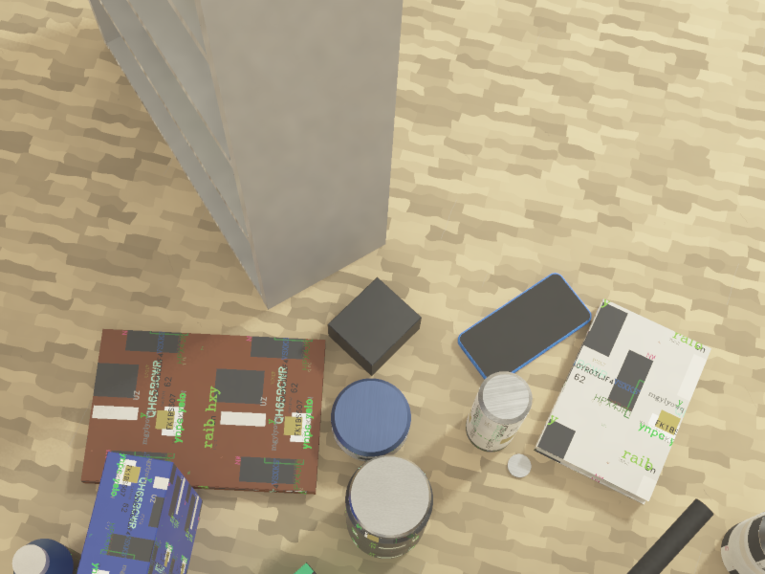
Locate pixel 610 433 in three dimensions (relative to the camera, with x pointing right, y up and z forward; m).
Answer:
(0.243, -0.157, 1.147)

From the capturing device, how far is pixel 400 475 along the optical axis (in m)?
1.005

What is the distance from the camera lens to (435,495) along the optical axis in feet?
3.740

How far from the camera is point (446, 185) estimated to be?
1271mm

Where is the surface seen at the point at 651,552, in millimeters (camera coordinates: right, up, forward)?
(255, -251, 1016)

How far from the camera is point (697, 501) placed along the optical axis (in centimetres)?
102.3

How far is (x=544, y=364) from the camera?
3.919 ft

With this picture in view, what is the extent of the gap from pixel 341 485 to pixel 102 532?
29.6 cm

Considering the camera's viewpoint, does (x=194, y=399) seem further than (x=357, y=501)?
Yes

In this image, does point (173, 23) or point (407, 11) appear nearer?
point (173, 23)

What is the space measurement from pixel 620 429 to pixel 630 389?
1.81 inches

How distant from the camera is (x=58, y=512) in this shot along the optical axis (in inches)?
44.24

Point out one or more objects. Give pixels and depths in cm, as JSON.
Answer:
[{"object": "jar", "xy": [387, 506], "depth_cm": 99.4}, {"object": "coin", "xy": [519, 465], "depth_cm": 115.1}]

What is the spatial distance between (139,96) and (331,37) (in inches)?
21.93

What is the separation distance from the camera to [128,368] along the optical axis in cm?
116.8

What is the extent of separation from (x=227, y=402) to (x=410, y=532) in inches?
10.82

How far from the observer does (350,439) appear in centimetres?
112.3
